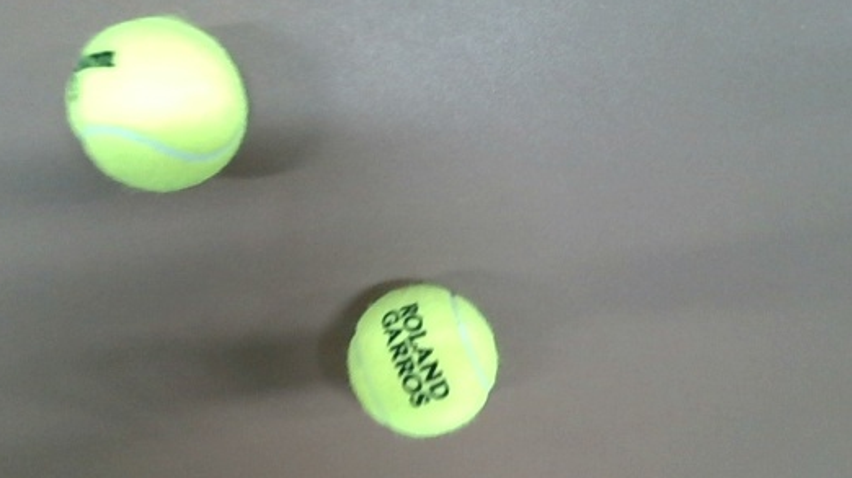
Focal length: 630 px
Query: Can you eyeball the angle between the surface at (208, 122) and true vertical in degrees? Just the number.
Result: 50
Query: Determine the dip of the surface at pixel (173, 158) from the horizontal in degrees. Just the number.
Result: 33
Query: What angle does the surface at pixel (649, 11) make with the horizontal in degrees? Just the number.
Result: 0
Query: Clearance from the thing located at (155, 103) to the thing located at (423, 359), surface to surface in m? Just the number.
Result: 0.087
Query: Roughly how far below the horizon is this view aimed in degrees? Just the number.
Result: 75
